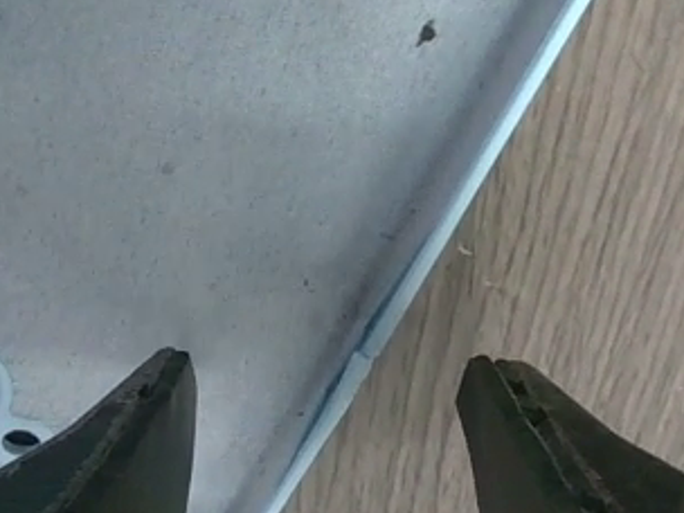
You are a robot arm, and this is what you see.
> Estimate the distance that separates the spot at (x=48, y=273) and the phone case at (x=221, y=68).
approx. 43 millimeters
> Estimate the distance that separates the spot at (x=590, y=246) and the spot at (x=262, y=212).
approx. 52 millimeters
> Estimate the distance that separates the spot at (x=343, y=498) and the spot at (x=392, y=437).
approx. 18 millimeters
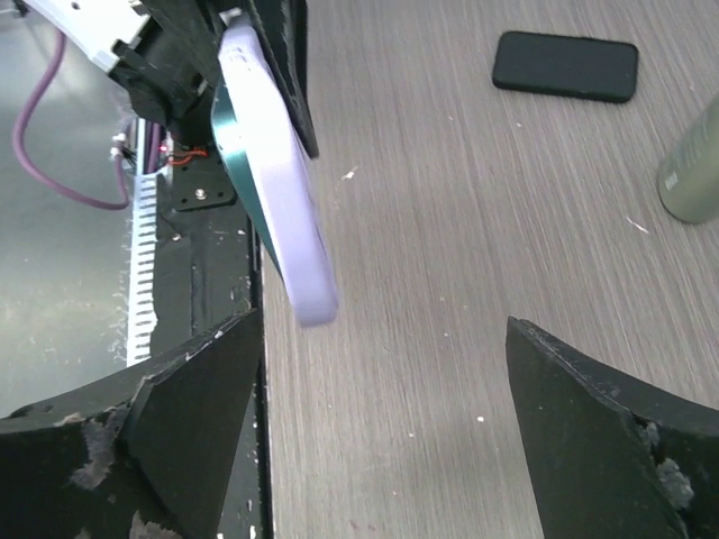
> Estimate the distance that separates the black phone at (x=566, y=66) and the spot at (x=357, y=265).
approx. 313 millimeters
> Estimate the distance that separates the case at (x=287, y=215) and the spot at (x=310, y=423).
approx. 338 millimeters
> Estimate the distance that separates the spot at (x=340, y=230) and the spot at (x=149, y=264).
approx. 203 millimeters
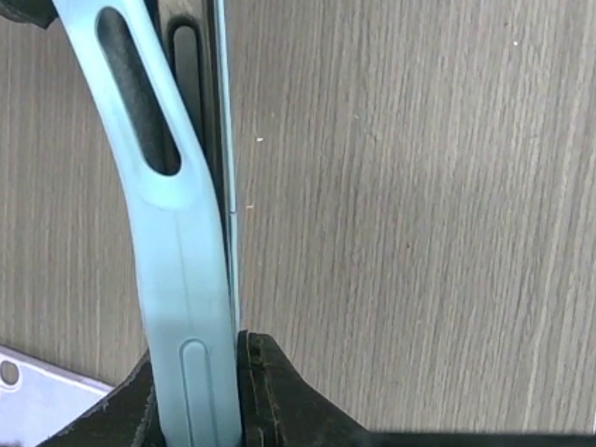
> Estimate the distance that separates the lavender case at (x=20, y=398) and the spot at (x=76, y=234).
approx. 112 millimeters
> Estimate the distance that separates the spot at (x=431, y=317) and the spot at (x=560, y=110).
approx. 108 millimeters
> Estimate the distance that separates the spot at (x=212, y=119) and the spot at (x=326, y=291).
approx. 242 millimeters
